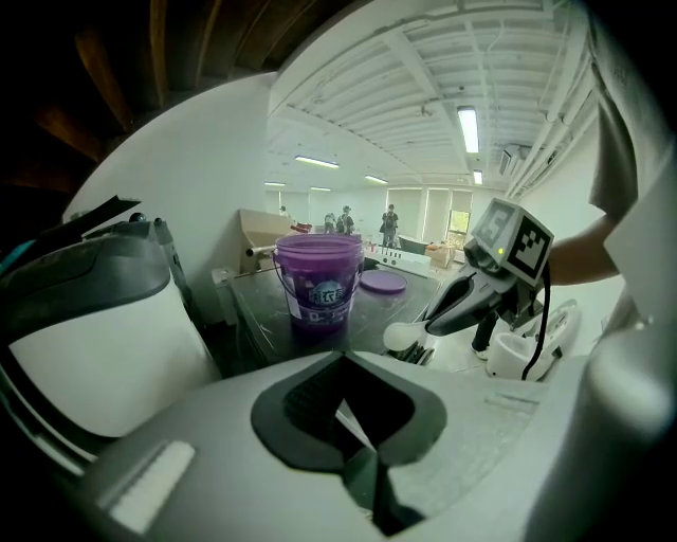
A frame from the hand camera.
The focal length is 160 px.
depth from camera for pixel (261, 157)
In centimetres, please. approximately 117.3 centimeters
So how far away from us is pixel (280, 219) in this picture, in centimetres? approximately 144.6 centimeters
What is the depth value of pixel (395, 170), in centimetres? approximately 404.1 centimeters
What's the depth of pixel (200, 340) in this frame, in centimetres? approximately 32.4 centimeters
